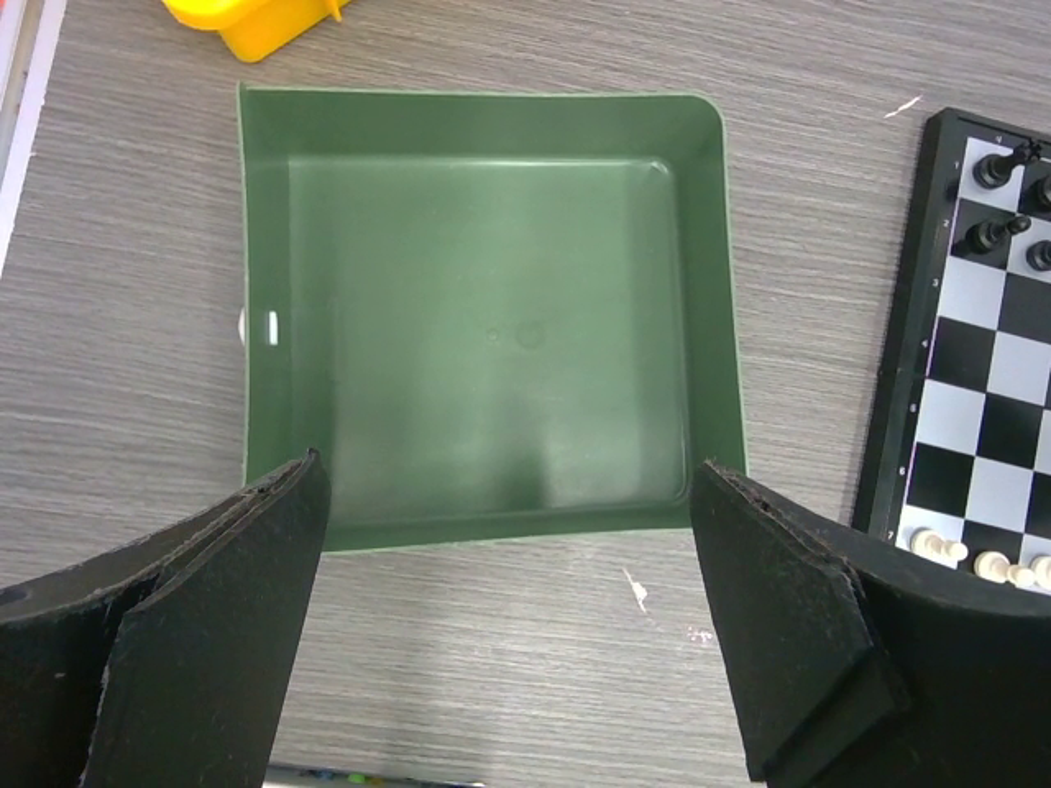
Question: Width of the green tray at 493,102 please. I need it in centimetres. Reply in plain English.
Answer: Approximately 19.5 cm.

